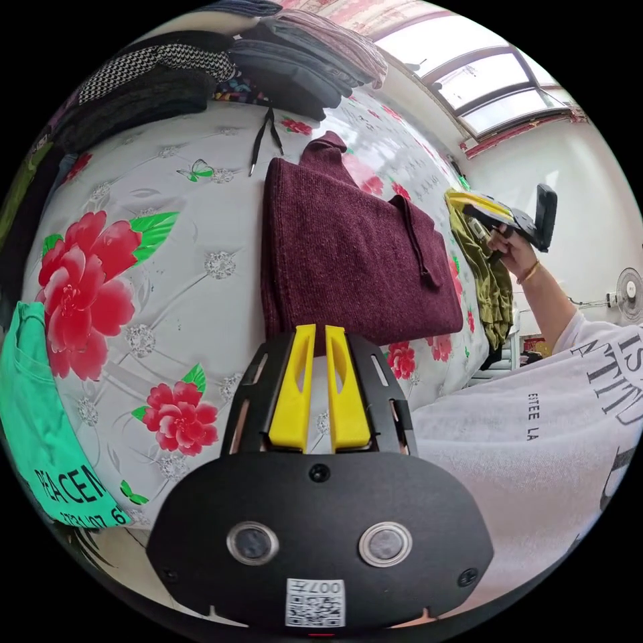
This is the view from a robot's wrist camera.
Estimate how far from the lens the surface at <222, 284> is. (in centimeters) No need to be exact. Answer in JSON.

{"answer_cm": 18}

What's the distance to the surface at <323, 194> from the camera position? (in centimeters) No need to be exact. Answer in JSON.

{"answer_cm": 23}

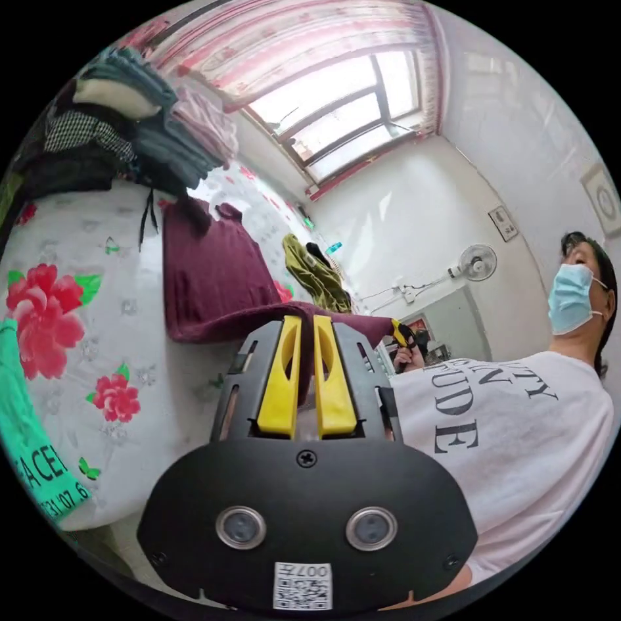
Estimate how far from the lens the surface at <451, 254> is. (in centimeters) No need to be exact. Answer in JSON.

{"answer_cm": 184}

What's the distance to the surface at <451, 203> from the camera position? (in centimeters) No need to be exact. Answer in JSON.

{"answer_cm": 175}

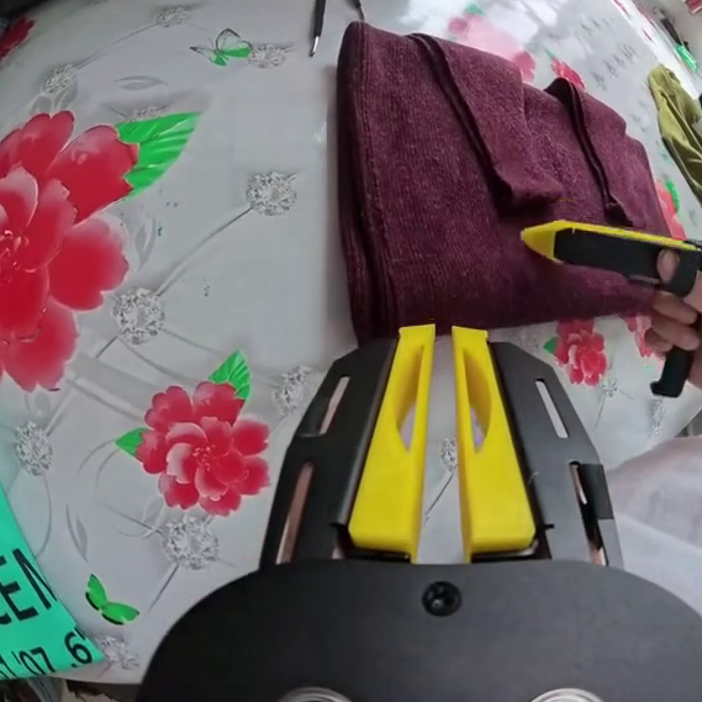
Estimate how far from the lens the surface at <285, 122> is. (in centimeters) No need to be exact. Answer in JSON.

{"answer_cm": 23}

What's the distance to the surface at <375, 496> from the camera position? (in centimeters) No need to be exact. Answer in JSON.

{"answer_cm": 7}

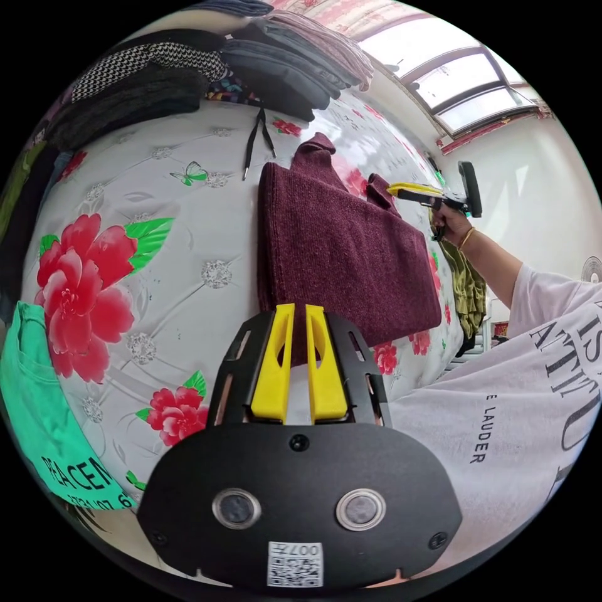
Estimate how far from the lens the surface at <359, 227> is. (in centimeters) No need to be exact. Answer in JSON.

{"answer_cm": 28}

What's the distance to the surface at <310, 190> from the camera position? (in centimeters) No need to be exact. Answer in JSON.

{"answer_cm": 23}

